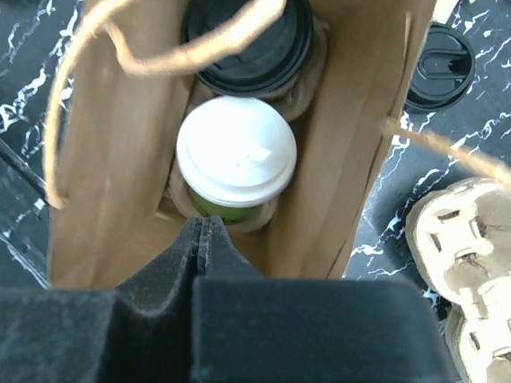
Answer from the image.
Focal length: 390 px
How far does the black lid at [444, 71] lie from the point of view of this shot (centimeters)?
37.7 cm
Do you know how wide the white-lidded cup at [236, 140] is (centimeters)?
8.9 cm
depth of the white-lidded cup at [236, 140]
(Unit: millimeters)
285 mm
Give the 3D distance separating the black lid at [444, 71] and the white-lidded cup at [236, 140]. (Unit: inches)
9.4 in
